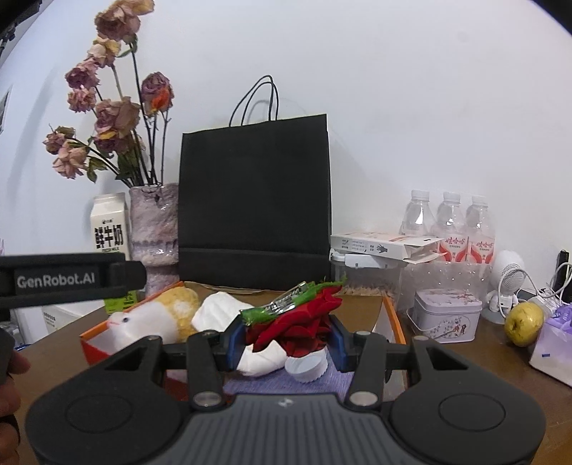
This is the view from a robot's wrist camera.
estimated 3D distance, point (x=206, y=200) to point (x=312, y=226):
0.17 m
depth to point (x=386, y=210):
0.45 m
point (x=489, y=180) / point (x=299, y=202) distance:
0.38 m
point (x=489, y=180) depth:
0.39 m
viewer distance to point (x=299, y=202):
0.37 m
point (x=312, y=226) distance from lens:
0.37 m
nearer the camera, point (x=86, y=130) or point (x=206, y=200):
point (x=206, y=200)
camera depth of point (x=176, y=192):
0.43 m
